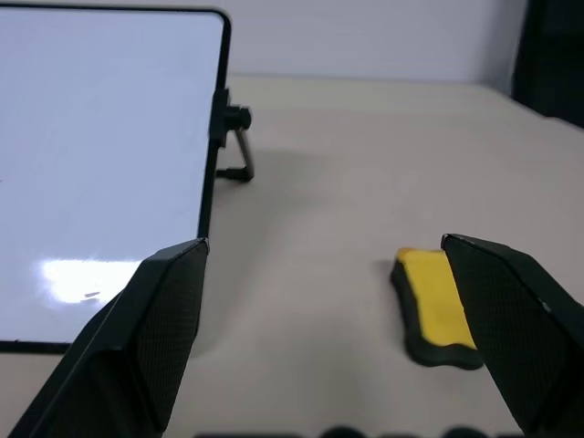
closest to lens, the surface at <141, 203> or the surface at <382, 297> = surface at <141, 203>
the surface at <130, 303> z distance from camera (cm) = 6.6
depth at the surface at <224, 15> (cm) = 24.1
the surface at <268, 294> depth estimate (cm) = 22.2
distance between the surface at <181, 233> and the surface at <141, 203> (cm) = 2.9
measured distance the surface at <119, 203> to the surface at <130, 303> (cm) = 14.8
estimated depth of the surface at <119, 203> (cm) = 19.7
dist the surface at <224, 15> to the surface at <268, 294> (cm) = 18.7
